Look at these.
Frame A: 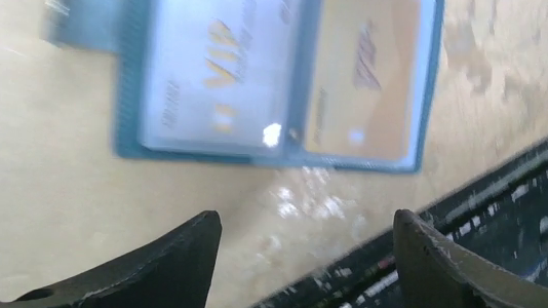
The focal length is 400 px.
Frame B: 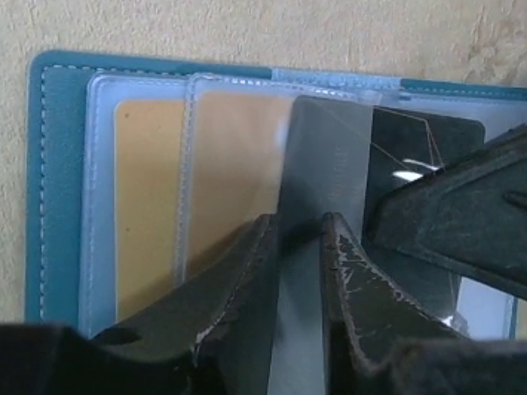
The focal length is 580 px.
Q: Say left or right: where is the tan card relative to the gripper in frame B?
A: left
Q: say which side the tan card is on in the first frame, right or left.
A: right
